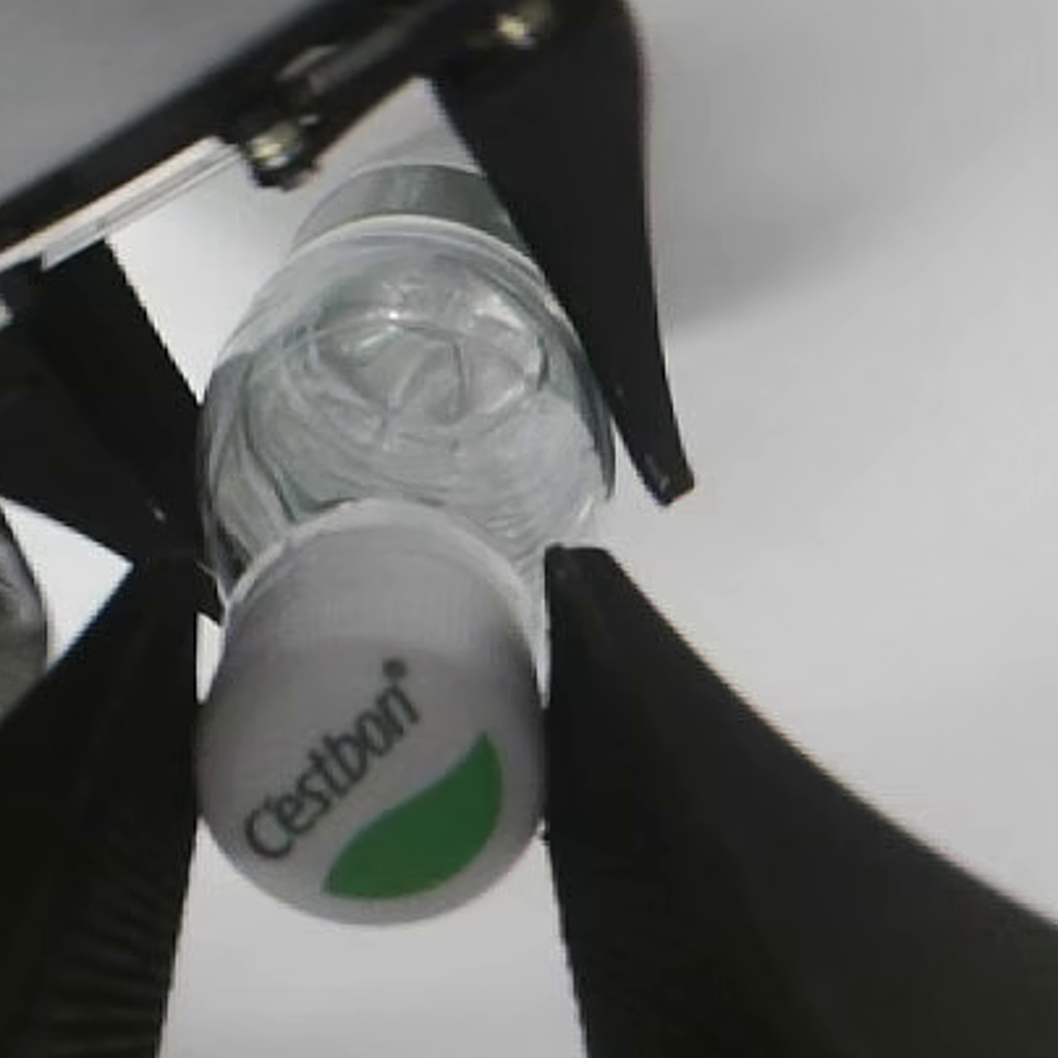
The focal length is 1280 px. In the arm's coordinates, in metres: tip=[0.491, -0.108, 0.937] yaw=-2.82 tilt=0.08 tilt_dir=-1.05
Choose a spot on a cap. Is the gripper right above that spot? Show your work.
Cap: at (375, 752)
Spot straight below the gripper: (376, 653)
Offset right in the image ≈ -0.001 m
Offset up in the image ≈ 0.001 m
Image right, in the arm's axes = (cos(yaw), sin(yaw)) = (cos(-2.82), sin(-2.82)) = (-0.949, -0.316)
Image up, in the arm's axes = (-sin(yaw), cos(yaw)) = (0.316, -0.949)
Move = offset right × image right + offset up × image up = -0.001 × (-0.949, -0.316) + 0.001 × (0.316, -0.949) = (0.001, -0.001) m
Goal = tip + move = (0.491, -0.108) + (0.001, -0.001) = (0.492, -0.109) m
Length of the move = √(0.001² + (-0.001)²) = 0.001 m
Lined up (within 0.02 m)? 0.001 < 0.02, so yes
